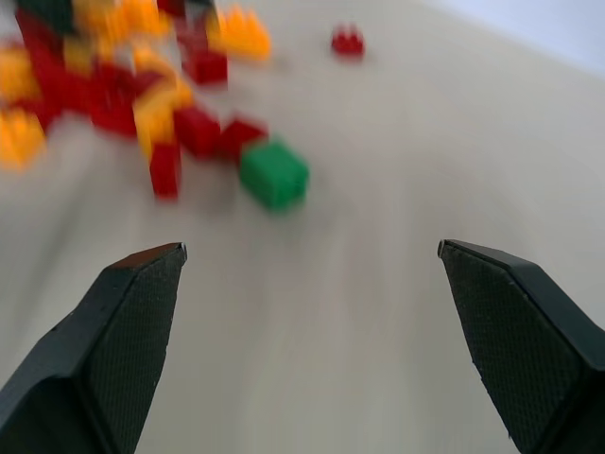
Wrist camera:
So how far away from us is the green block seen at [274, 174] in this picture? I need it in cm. About 24.4 cm from the camera.
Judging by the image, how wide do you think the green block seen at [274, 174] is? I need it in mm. About 51 mm, judging by the image.
